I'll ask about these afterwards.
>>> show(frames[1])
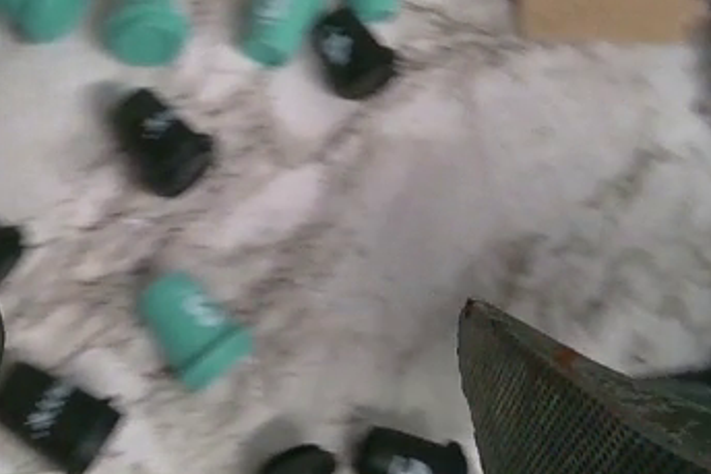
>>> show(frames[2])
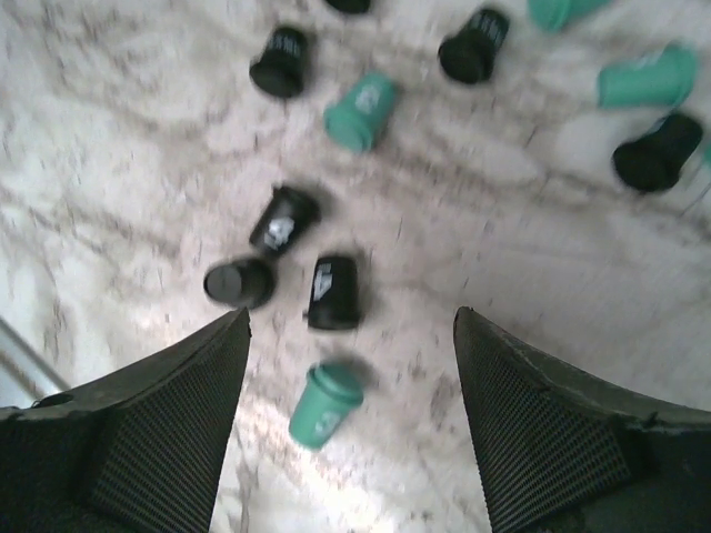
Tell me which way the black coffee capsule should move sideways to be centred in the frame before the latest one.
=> Right.
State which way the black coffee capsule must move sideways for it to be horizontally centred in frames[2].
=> Left.
